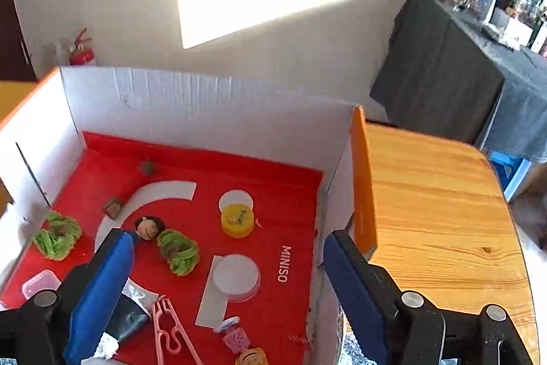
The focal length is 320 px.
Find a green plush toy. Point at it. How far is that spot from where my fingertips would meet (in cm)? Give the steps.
Where the fingertips would meet: at (229, 240), depth ≈ 12.9 cm
Green plush toy: at (178, 249), depth ≈ 24.8 cm
Ahead = object depth − fingertip depth = 24.8 − 12.9 = 11.9 cm
Right of the fingertips ≈ -4.0 cm
Down from the fingertips ≈ 4.1 cm
Distance = √(ahead² + right² + down²) = √(11.9² + (-4.0)² + 4.1²) = 13.2 cm
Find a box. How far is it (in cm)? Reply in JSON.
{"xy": [250, 119], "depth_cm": 27.7}
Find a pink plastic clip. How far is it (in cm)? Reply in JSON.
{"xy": [164, 340], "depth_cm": 21.0}
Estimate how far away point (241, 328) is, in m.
0.214
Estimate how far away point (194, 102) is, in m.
0.279
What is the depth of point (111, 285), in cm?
8.8
